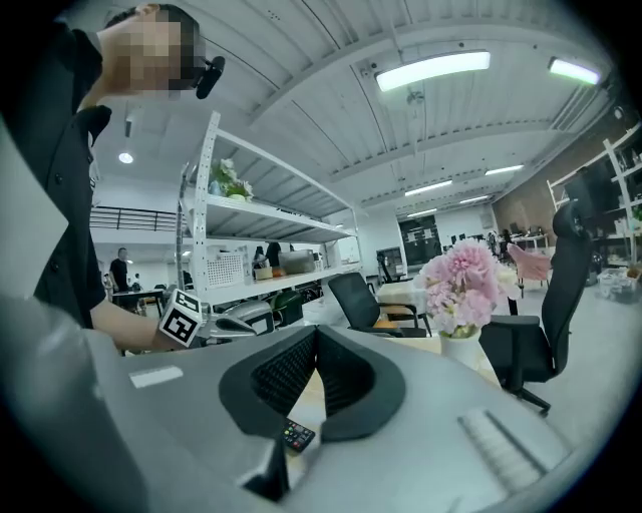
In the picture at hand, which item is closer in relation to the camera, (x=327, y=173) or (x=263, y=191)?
(x=263, y=191)

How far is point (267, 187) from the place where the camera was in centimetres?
134.2

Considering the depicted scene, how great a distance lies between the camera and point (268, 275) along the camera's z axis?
4.201 ft

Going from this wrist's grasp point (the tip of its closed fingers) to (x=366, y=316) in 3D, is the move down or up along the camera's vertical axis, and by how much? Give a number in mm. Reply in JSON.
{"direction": "down", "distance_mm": 445}

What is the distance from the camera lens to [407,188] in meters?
3.940

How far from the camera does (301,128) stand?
68.47 inches

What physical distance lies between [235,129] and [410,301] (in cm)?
291.9

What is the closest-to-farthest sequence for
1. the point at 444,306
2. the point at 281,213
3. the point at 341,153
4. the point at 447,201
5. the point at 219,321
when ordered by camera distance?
the point at 444,306, the point at 219,321, the point at 281,213, the point at 341,153, the point at 447,201

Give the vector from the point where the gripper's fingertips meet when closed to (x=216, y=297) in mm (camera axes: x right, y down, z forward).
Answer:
(-400, 131, 424)

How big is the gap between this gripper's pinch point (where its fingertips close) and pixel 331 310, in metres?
1.469

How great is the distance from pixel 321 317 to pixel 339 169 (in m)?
2.773

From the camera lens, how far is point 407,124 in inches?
66.43

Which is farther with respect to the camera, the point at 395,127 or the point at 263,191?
the point at 395,127

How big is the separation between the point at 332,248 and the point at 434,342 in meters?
2.053

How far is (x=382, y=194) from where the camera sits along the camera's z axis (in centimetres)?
426.9

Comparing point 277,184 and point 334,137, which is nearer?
point 277,184

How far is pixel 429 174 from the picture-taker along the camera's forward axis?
314.5cm

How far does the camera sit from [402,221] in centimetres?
481.4

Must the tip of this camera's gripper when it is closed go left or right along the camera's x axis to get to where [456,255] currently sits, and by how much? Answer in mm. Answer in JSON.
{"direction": "right", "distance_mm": 179}

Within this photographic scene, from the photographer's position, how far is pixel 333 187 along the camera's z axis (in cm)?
339.5

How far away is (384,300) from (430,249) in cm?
414.1

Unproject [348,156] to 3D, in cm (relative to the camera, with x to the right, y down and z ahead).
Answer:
(56.5, -172.5, 247.0)

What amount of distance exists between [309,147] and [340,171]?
0.944 m

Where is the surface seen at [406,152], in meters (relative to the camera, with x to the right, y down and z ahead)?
(1.571, -1.741, 2.167)

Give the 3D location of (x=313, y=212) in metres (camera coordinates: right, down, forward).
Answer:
(-0.061, -0.584, 2.250)

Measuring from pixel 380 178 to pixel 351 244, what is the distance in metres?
2.719

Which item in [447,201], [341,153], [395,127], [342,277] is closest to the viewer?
[342,277]
